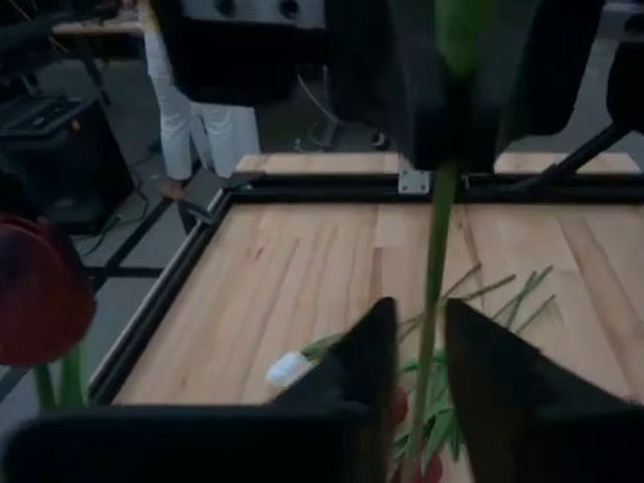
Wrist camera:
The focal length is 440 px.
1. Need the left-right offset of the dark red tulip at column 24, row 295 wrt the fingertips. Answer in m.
Just about 0.112 m left.
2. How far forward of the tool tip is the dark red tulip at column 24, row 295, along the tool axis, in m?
About 0.012 m, forward only.
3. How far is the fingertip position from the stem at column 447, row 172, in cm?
4.3 cm, roughly.
